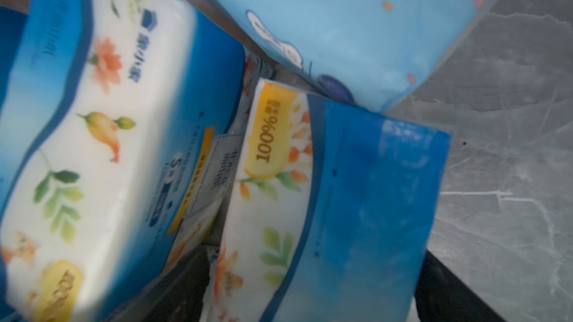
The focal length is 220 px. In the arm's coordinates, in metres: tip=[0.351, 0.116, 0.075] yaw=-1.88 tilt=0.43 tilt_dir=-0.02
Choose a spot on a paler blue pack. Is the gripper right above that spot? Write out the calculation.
Paler blue pack: pixel (343, 26)
Spot straight below the gripper: (311, 260)
Offset right in the picture ≈ 0.012 m
Offset up in the picture ≈ 0.078 m
Picture right, in the arm's axes = (cos(yaw), sin(yaw)) = (cos(-1.88), sin(-1.88)) = (-0.304, -0.953)
Picture up, in the arm's axes = (-sin(yaw), cos(yaw)) = (0.953, -0.304)
Move = offset right × picture right + offset up × picture up = 0.012 × (-0.304, -0.953) + 0.078 × (0.953, -0.304) = (0.071, -0.035) m
Target = tip + move = (0.351, 0.116) + (0.071, -0.035) = (0.422, 0.081) m
Distance to move = √(0.071² + (-0.035)²) = 0.079 m
Lined up (within 0.02 m)? 0.079 ≥ 0.02, so no
